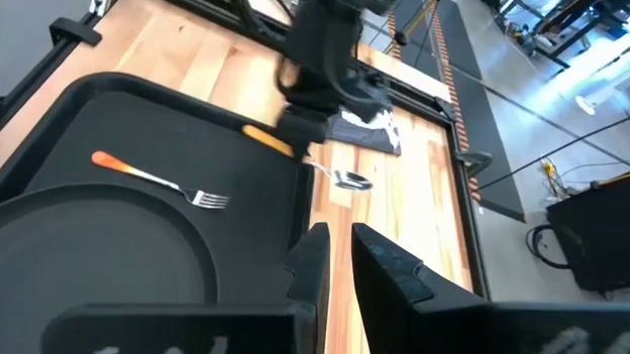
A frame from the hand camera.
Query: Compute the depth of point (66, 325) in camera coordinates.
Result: 3.4 cm.
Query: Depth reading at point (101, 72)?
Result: 47.6 cm.
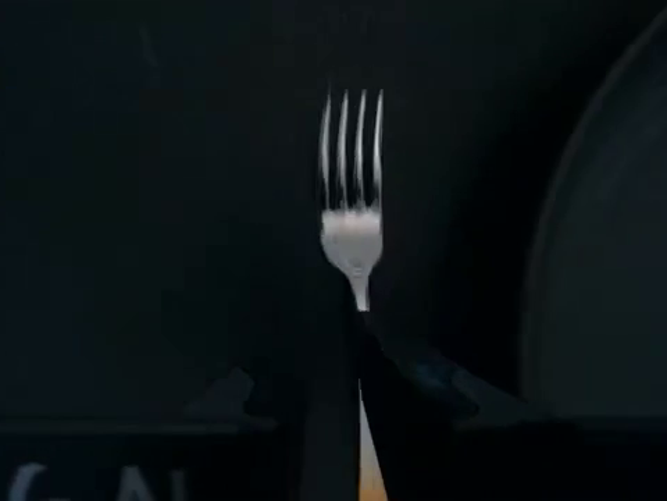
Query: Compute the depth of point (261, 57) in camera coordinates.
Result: 13.9 cm.
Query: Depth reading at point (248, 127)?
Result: 13.9 cm.
